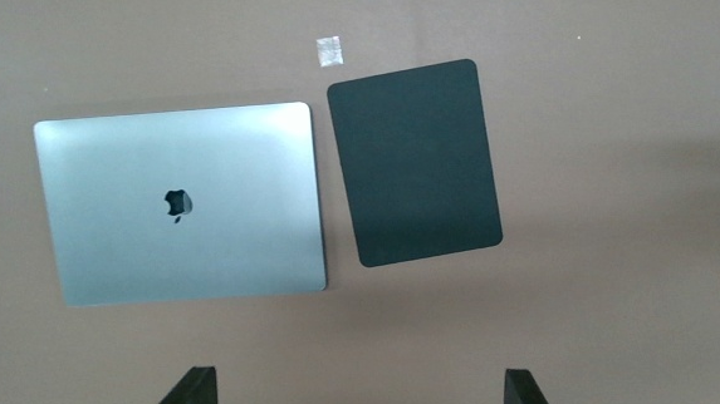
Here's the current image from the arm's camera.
Prompt: Compute the x-y correction (gripper frame, no approach) needed to point the gripper at the silver laptop. Use inches.
Response: Left 9.0 inches, up 0.8 inches.

Prompt: How much further along its pointing direction must the tool tip go to reach the level of the silver laptop in inches?
Response: 14.7 inches.

